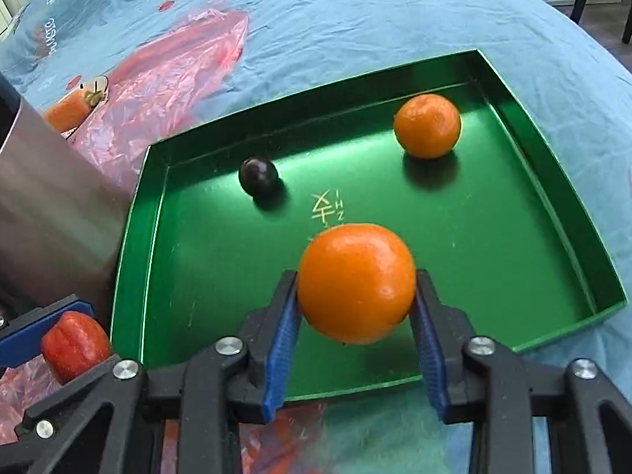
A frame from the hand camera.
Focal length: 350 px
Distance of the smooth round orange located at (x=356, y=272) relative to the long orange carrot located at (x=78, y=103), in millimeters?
roughly 487 mm
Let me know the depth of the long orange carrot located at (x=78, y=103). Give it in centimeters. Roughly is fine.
roughly 37 cm
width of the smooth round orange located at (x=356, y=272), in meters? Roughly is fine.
roughly 0.04 m
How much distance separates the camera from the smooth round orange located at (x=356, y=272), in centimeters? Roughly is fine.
roughly 10 cm
